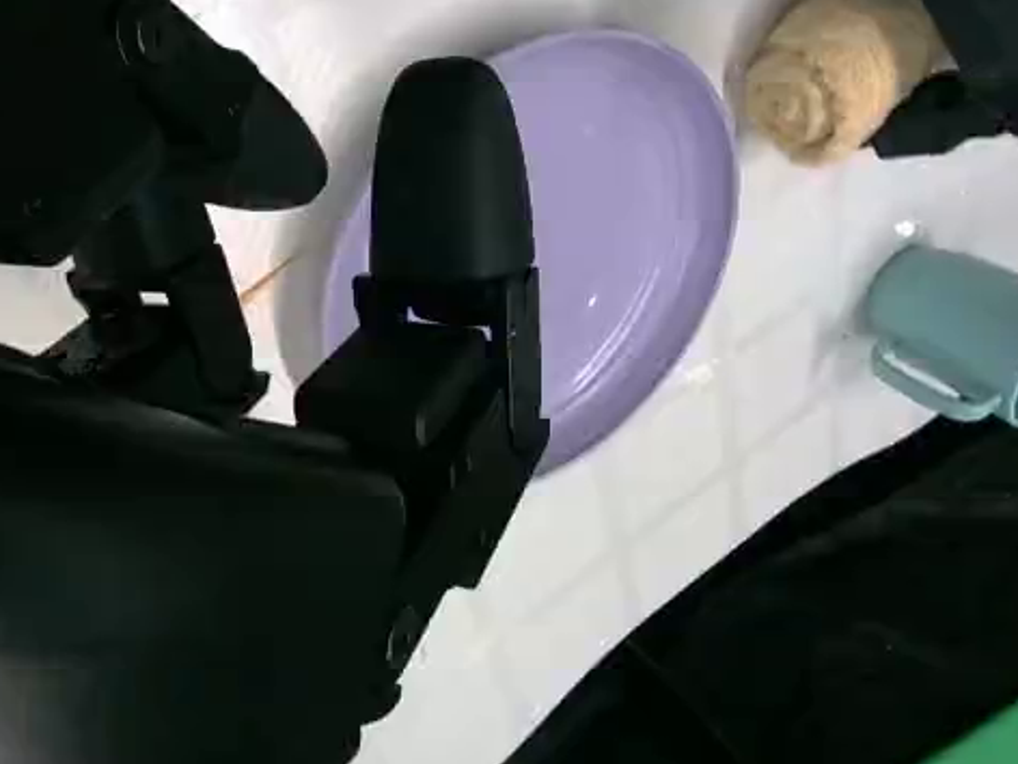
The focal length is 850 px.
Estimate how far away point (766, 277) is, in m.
0.403
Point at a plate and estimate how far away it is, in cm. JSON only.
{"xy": [628, 223], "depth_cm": 34.3}
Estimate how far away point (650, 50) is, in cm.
29.5
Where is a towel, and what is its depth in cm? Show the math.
Location: (818, 72)
Opposite edges: (786, 14), (888, 116)
Span in pixels = sqrt((888 - 786)**2 + (116 - 14)**2) = 144 px
Physical span ~ 5.5 cm
Depth = focal length * physical span / span in pixels = 850 * 5.5 / 144 = 32.5 cm
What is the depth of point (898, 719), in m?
0.657
